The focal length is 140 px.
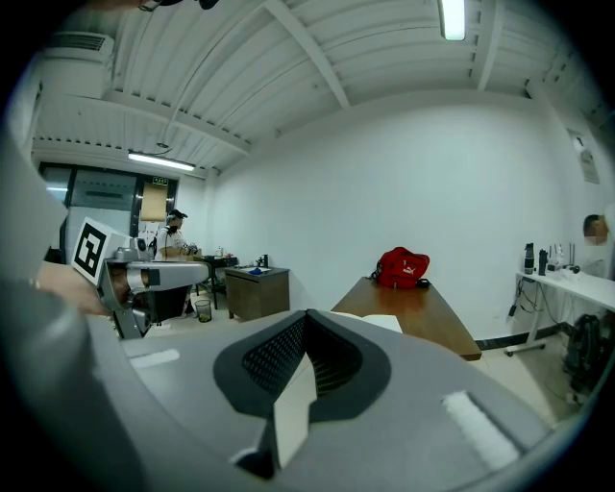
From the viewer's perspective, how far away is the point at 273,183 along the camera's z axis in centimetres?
187.4

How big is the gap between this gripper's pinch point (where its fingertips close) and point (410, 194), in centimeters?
138.5

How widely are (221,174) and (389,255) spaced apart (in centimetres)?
344.2

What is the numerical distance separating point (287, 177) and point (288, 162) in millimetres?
207

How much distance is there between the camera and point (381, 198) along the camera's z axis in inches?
47.27

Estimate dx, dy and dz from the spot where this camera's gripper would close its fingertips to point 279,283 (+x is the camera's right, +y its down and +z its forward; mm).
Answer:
(-331, 416, 1502)

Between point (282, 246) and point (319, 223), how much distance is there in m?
0.569

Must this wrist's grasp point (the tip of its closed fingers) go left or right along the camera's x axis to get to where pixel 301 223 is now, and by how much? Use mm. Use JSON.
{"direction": "left", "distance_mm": 79}

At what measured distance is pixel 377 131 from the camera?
1171 mm

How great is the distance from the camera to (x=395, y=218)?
45.00 inches

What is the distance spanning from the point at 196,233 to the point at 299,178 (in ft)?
8.911

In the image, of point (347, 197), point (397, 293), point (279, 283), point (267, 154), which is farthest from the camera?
point (267, 154)

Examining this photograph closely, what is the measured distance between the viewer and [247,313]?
5.005 ft

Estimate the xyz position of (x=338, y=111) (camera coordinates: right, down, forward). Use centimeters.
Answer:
(35.8, -156.8, 137.1)

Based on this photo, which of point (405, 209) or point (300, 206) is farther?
point (300, 206)

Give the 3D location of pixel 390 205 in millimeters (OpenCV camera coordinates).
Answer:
(720, -333, 1161)

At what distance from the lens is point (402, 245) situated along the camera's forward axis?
111.8cm

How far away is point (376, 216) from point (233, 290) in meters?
1.822

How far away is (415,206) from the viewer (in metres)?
1.050

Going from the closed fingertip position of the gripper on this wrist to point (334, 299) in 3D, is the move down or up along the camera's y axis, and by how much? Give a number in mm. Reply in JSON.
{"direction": "down", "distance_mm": 533}

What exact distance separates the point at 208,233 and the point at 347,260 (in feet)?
9.537

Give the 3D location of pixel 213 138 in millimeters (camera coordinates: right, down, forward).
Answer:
(-1431, -1572, 1682)

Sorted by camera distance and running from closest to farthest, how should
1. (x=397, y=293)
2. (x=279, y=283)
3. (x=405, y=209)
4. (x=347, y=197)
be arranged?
(x=397, y=293) < (x=405, y=209) < (x=347, y=197) < (x=279, y=283)

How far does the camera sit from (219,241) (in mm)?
2655

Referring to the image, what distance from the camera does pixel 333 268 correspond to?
144.8 cm

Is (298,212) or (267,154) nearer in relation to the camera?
(298,212)

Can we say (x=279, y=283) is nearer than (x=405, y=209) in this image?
No
